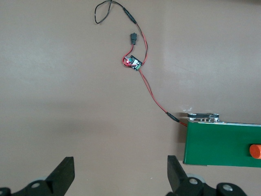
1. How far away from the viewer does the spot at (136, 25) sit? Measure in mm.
557 mm
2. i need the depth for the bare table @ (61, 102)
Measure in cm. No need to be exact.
58 cm
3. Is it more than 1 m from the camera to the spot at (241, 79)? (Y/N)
N
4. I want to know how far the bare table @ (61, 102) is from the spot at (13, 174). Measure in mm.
345 mm
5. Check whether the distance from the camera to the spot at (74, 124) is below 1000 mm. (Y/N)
Y
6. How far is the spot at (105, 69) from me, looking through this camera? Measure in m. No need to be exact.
0.57 m
